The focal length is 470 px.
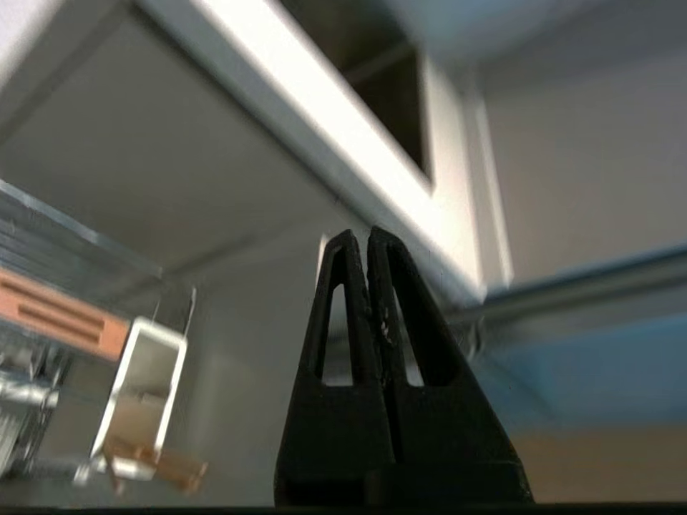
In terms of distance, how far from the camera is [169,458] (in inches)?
20.34

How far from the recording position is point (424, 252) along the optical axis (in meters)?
0.594

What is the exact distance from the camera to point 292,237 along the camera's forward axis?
0.598 meters

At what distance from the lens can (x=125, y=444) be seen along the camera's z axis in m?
0.499
